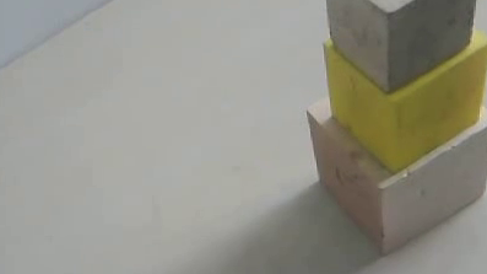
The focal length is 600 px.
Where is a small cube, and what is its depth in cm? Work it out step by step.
Pixel: (399, 4)
Edge pixels: (329, 20), (472, 20)
Size in pixels = 472 - 329 = 143 px
Actual size ≈ 6.7 cm
Distance from the camera = focal length * actual size / size in pixels = 600 * 6.7 / 143 = 28.1 cm
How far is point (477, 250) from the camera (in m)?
0.391
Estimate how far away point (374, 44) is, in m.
0.283
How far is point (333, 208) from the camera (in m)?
0.436
